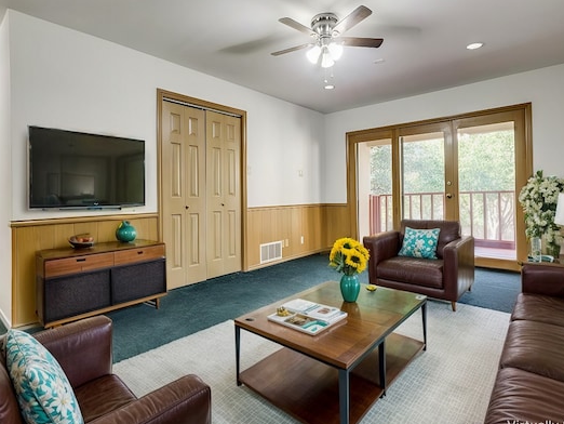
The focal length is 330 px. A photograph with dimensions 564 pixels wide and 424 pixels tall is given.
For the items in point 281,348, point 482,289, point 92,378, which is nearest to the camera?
point 92,378

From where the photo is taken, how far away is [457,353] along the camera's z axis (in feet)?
7.78

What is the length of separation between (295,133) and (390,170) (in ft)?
5.76

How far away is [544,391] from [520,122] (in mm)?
4215

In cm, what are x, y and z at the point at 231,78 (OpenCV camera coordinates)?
(-68, -181, 436)

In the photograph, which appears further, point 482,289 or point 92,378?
point 482,289

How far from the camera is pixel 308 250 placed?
19.9 feet

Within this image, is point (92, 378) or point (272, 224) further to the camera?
point (272, 224)

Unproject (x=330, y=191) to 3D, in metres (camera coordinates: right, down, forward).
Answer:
(0.94, -0.40, 6.36)

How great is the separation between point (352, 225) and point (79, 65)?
4.68 meters

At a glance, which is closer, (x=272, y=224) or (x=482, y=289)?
(x=482, y=289)

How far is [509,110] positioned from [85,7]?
5039 mm

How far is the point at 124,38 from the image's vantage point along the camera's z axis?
3.23m

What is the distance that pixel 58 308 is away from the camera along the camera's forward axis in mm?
2704

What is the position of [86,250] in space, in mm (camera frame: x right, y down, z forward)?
(-1722, 332, 2932)

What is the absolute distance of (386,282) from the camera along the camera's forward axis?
3.47 metres

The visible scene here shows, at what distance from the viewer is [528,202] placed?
3.91m

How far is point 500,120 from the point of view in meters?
4.45

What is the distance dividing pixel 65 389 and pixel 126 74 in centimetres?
332

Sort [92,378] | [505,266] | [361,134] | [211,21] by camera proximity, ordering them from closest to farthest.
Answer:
[92,378], [211,21], [505,266], [361,134]

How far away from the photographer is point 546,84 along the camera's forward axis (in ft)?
13.4

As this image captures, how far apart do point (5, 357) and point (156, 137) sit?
3.05 metres

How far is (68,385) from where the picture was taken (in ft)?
3.45
